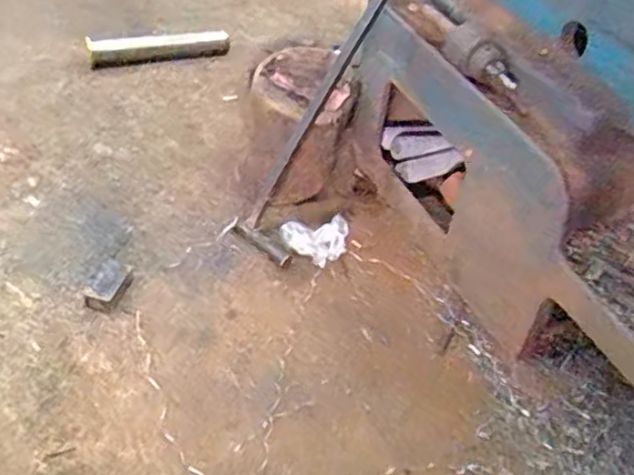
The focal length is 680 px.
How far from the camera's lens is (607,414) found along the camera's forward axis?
115.6 cm

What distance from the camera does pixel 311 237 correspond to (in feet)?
4.661

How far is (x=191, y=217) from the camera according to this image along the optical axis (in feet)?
4.786

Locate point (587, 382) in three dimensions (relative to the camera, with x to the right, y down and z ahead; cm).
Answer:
(47.2, 25.3, 119.0)

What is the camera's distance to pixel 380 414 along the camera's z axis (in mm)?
1189

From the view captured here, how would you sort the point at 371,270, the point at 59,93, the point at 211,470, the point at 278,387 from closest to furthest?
the point at 211,470, the point at 278,387, the point at 371,270, the point at 59,93

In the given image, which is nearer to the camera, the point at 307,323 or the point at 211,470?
the point at 211,470

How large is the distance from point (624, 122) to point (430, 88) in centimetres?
37.9

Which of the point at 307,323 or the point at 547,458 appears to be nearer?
the point at 547,458

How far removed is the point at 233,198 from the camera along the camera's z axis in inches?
59.14

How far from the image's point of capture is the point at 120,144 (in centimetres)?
164.4

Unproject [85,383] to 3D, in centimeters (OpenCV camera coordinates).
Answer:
(-40.1, 25.3, 118.0)

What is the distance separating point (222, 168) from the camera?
1.559 m

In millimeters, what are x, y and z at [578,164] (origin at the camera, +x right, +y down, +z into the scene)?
(443, -124, 1155)

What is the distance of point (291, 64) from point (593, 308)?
81.8 cm

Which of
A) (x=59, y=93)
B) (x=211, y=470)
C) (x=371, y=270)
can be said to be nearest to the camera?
(x=211, y=470)

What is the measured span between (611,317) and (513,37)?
530mm

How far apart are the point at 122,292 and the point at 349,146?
0.629m

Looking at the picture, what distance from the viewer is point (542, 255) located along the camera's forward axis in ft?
3.989

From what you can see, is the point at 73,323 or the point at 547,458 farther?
the point at 73,323

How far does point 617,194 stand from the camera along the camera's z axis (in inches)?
45.68

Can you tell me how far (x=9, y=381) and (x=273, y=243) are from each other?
0.558 meters

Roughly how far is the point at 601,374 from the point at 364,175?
66.9cm
